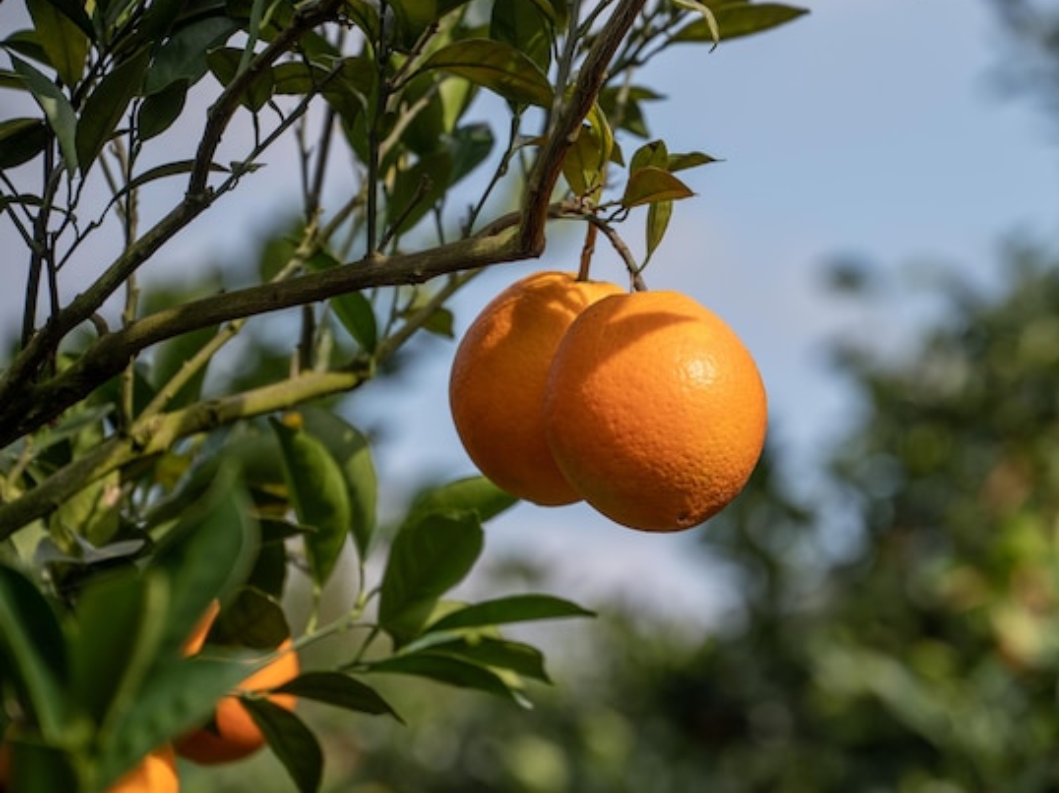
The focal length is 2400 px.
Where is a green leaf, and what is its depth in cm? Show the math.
Position in the image: (207, 553)
Opposite edges: (168, 648), (237, 469)
Span in pixels = sqrt((237 - 168)^2 + (648 - 469)^2) = 192 px
Real span: about 4.5 cm
Distance = focal length * real span / span in pixels = 2400 * 4.5 / 192 = 56.2 cm
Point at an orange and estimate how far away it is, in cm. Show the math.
Position in the image: (654, 410)
Opposite edges: (624, 294), (684, 528)
Span in pixels = sqrt((684 - 624)^2 + (528 - 294)^2) = 242 px
Real span: about 7.6 cm
Distance = focal length * real span / span in pixels = 2400 * 7.6 / 242 = 75.4 cm
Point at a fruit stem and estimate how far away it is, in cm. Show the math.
Position in the image: (621, 250)
Opposite edges: (591, 215), (644, 290)
Span in pixels = sqrt((644 - 591)^2 + (290 - 215)^2) = 92 px
Real span: about 3.0 cm
Distance = focal length * real span / span in pixels = 2400 * 3.0 / 92 = 78.3 cm
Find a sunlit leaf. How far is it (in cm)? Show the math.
Position in the image: (508, 612)
Opposite edges: (428, 628), (593, 612)
Span in pixels = sqrt((593 - 428)^2 + (628 - 612)^2) = 166 px
Real span: about 6.1 cm
Distance = focal length * real span / span in pixels = 2400 * 6.1 / 166 = 88.2 cm
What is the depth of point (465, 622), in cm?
87.9
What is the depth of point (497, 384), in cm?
78.5
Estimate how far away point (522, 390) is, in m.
0.785
